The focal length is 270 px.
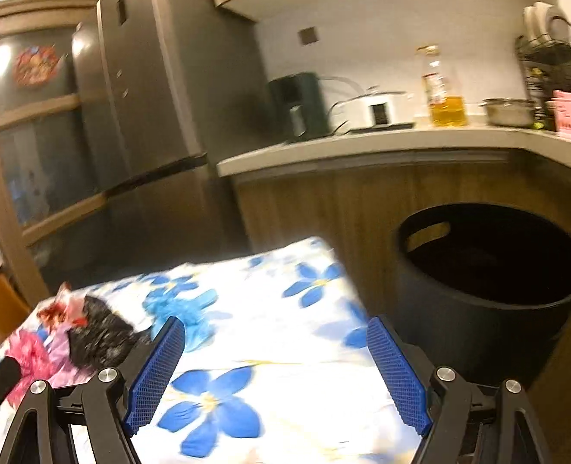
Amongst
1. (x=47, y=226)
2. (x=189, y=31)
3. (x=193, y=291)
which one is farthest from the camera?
(x=47, y=226)

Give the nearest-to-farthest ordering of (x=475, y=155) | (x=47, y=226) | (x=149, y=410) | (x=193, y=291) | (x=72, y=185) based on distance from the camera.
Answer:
(x=149, y=410) < (x=193, y=291) < (x=475, y=155) < (x=47, y=226) < (x=72, y=185)

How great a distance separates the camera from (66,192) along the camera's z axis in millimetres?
1010

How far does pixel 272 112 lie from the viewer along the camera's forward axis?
4.183 ft

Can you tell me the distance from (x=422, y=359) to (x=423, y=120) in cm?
117.3

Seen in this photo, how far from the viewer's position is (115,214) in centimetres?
113.6

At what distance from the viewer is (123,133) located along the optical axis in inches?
34.73

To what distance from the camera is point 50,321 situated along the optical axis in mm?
268

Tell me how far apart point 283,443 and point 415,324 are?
0.146 m

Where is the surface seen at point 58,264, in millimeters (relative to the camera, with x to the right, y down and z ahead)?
(-1095, 135, 932)

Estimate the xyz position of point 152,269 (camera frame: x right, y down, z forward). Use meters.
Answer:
(-0.635, 0.171, 1.159)

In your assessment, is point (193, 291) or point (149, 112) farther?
point (149, 112)

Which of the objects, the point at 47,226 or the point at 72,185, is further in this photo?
the point at 72,185

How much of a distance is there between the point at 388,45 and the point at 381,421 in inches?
53.67

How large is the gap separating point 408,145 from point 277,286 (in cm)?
53.1

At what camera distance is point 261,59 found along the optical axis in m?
1.209

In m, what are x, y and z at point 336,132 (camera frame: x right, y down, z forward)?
(0.236, -0.462, 1.164)

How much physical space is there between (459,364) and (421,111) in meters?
1.189

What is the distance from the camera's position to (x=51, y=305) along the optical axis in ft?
0.918

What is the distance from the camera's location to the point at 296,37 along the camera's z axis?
3.623 feet

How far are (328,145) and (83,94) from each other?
1.230m

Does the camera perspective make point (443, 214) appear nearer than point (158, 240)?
Yes

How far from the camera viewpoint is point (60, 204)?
97.8 cm
